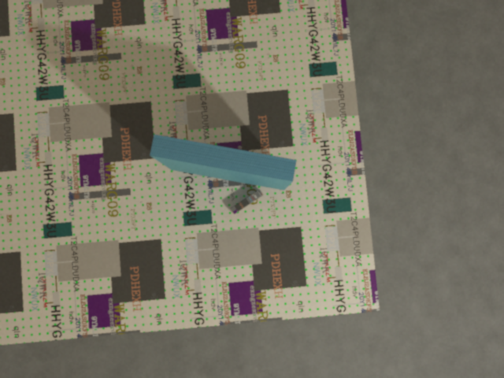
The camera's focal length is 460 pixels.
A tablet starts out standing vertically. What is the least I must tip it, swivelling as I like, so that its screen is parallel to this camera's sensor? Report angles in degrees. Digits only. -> 86
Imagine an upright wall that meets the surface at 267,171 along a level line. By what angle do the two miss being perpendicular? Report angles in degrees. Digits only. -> 0
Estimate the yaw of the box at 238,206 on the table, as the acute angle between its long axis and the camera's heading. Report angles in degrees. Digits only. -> 57
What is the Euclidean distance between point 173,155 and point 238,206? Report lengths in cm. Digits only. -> 20
